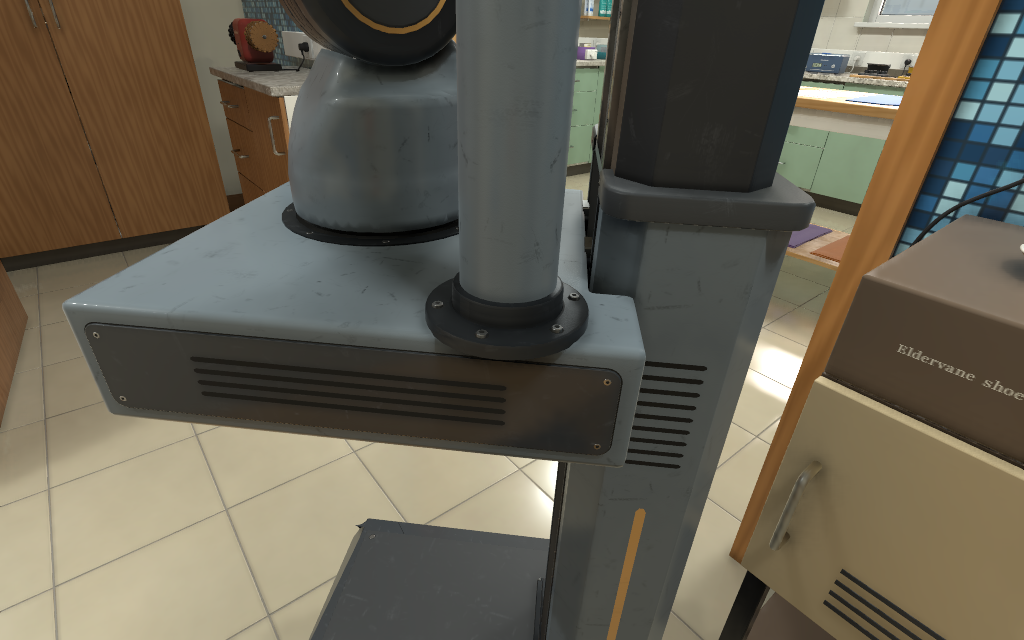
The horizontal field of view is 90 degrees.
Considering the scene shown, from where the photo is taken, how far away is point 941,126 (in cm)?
70.0

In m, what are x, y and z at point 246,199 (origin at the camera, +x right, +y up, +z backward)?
(-1.288, 0.585, -2.507)

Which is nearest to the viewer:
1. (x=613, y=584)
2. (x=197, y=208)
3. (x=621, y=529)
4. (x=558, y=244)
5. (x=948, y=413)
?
(x=558, y=244)

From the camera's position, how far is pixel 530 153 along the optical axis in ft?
0.722

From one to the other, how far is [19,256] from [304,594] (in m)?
2.381

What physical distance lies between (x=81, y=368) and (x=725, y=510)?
207.8cm

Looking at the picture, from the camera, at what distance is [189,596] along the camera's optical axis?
1081mm

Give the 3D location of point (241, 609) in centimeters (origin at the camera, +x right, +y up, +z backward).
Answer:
(-55.5, -59.5, -106.1)

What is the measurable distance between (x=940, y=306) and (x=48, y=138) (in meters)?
3.060

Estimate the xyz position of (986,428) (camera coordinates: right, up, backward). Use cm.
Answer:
(43.3, -9.9, -47.1)

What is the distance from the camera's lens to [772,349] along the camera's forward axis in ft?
6.646

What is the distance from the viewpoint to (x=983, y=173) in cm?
69.0

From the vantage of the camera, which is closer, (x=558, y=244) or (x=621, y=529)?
(x=558, y=244)

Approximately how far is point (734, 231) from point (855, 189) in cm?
398.5

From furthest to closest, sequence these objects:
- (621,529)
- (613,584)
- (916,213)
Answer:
1. (916,213)
2. (613,584)
3. (621,529)

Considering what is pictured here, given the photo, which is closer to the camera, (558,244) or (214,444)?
(558,244)

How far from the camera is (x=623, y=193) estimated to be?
0.288m

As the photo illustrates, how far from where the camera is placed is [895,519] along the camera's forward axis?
0.539 m

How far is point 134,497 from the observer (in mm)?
1295

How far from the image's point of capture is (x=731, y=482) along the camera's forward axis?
4.638 ft

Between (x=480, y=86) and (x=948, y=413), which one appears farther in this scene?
(x=948, y=413)

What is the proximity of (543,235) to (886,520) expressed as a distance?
0.549 m

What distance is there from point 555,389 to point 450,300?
0.244ft
